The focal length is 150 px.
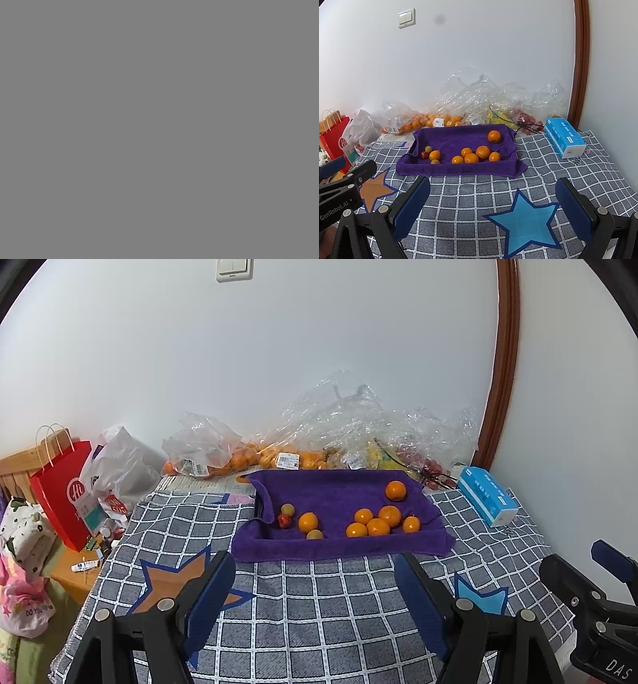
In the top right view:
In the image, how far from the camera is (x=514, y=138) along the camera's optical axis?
1.707ft

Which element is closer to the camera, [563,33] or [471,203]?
[471,203]

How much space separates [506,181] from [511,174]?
0.094 feet

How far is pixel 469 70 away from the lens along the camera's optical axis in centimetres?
61.2

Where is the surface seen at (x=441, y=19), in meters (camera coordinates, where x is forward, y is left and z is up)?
(0.500, 0.170, 0.471)

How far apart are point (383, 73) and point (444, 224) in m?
0.717

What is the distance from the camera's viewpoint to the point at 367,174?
0.415 feet

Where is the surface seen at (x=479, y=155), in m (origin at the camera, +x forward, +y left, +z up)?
(0.433, -0.002, -0.075)

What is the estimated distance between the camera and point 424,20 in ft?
1.639

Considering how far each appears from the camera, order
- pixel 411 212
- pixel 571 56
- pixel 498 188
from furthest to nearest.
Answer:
pixel 571 56 → pixel 498 188 → pixel 411 212

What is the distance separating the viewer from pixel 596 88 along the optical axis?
48.7 centimetres

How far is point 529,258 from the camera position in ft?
0.605

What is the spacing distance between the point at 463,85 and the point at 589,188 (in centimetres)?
56.7

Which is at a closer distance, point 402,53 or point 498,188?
point 498,188

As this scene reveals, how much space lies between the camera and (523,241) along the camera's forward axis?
219mm

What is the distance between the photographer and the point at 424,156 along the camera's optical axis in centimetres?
44.9

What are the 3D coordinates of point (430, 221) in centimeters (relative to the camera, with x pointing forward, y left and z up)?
(26.7, 10.9, -19.7)

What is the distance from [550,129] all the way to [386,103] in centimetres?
62.7

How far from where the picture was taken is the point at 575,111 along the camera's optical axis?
2.133ft

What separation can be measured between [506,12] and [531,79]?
0.329 m

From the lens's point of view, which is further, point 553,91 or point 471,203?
point 553,91

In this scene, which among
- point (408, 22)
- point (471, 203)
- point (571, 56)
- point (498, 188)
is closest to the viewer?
point (471, 203)

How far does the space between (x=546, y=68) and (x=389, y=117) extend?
27.48 inches
